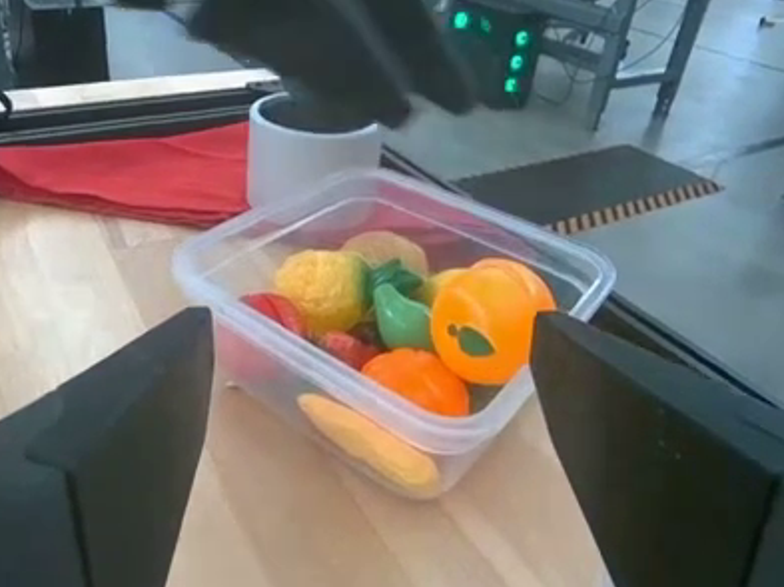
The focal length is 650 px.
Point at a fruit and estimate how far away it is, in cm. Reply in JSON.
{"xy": [403, 370], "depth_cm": 29.4}
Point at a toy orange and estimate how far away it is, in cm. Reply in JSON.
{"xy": [487, 304], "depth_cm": 28.2}
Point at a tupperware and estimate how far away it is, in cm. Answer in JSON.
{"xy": [413, 450], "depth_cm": 25.9}
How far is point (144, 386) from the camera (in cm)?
7.6
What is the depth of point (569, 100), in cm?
348.4
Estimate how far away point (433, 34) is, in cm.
27.9
